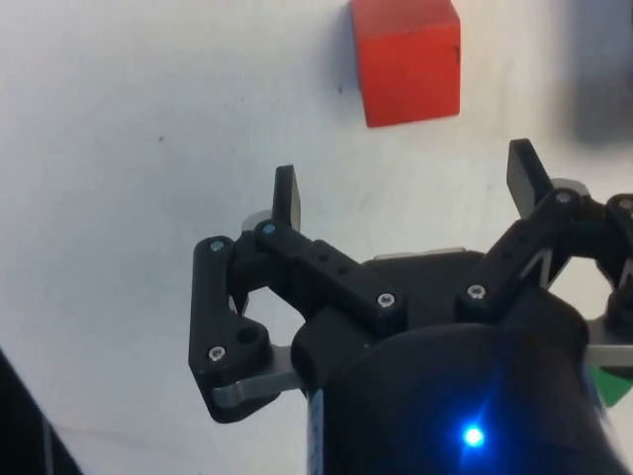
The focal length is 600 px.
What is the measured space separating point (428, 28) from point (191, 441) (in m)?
0.471

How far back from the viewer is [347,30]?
328 mm

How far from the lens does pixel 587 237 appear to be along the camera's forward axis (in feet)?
0.554

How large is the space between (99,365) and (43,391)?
0.223 ft

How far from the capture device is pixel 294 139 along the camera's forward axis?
0.372 m

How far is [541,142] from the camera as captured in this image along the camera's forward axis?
380 millimetres

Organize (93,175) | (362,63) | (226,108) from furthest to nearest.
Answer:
(93,175) → (226,108) → (362,63)

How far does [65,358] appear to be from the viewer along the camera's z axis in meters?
0.508

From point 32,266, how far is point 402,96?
298 mm

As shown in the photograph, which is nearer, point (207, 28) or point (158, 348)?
point (207, 28)

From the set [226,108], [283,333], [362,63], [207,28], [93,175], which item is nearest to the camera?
[362,63]

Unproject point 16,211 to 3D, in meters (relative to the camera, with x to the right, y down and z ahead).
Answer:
(-0.201, -0.024, 0.403)

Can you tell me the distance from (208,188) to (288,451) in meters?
0.337

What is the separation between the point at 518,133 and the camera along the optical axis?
375 mm

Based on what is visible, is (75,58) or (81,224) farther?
(81,224)

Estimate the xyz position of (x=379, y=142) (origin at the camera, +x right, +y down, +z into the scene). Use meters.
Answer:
(0.038, -0.066, 0.375)

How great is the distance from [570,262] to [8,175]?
1.291 ft

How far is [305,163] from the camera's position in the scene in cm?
38.4

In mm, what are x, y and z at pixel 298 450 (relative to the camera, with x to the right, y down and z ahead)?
(-21, 208, 619)

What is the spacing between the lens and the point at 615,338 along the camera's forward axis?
0.458ft

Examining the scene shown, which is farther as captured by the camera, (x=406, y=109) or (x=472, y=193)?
(x=472, y=193)

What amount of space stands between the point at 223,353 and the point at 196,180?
26.3cm

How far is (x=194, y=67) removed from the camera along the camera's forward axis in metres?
0.340
